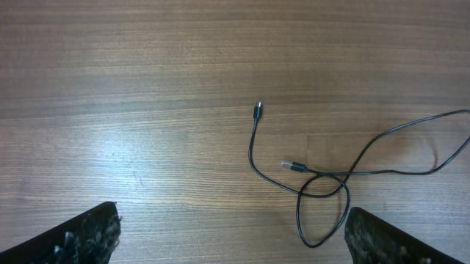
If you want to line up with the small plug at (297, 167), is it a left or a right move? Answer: right
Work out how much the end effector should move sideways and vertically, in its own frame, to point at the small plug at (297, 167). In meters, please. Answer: 0.083 right and 0.109 down
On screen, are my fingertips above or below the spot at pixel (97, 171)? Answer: below
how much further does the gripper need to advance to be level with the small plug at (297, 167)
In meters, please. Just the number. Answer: 0.193
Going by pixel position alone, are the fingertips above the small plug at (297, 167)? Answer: no
